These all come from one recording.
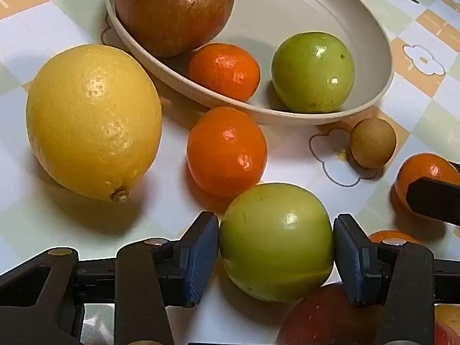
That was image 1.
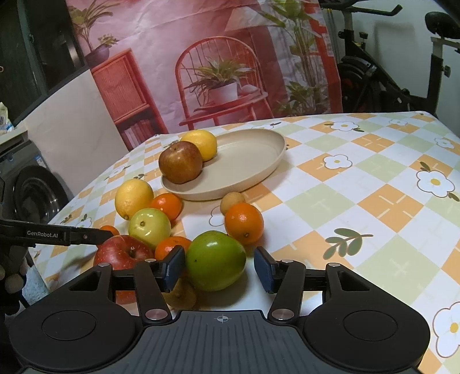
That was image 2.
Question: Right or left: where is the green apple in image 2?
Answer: left

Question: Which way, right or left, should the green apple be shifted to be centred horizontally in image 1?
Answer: left

